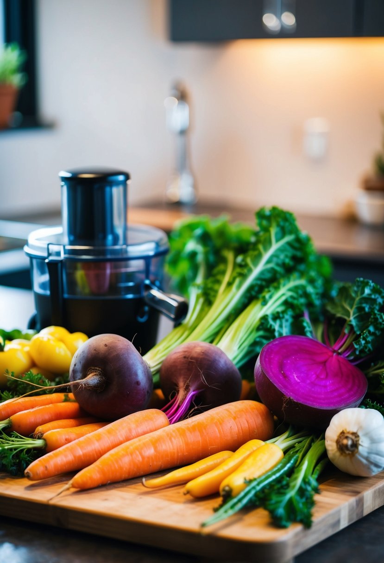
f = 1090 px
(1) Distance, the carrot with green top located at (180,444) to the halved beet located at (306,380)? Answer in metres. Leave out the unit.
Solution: 0.134
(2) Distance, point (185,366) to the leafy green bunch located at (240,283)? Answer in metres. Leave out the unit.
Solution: 0.194
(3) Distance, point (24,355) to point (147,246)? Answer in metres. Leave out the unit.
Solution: 0.174
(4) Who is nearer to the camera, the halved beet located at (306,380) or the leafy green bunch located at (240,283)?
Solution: halved beet
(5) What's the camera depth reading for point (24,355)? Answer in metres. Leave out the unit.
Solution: 1.102
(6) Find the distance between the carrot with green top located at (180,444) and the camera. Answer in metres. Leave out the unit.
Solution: 0.983
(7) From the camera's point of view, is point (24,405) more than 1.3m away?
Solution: nope
